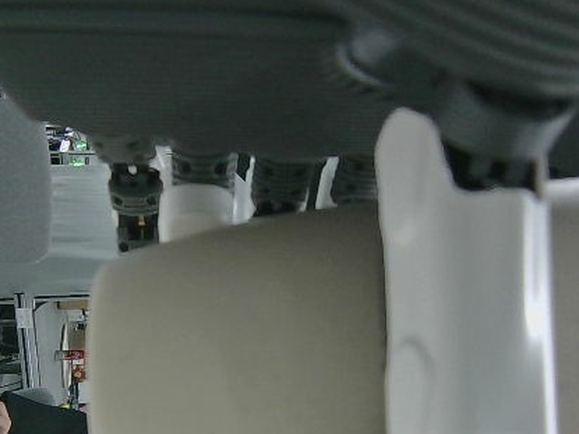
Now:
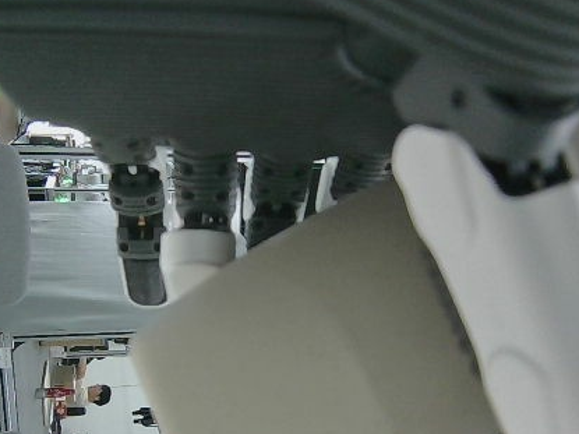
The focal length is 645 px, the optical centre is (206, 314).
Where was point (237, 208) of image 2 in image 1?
hidden
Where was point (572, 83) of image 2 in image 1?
on the gripper
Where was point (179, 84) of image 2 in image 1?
on the gripper
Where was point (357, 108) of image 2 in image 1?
on the gripper
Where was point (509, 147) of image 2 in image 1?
on the gripper
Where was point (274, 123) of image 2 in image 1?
on the gripper
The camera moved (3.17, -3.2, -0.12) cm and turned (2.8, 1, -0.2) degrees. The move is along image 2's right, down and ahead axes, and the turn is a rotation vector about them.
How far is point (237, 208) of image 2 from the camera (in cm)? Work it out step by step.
In image 1: hidden, so can't triangulate
Depth: about 16.4 cm
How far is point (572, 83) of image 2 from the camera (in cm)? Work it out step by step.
In image 1: it moves with the camera, so can't triangulate
Depth: about 6.6 cm
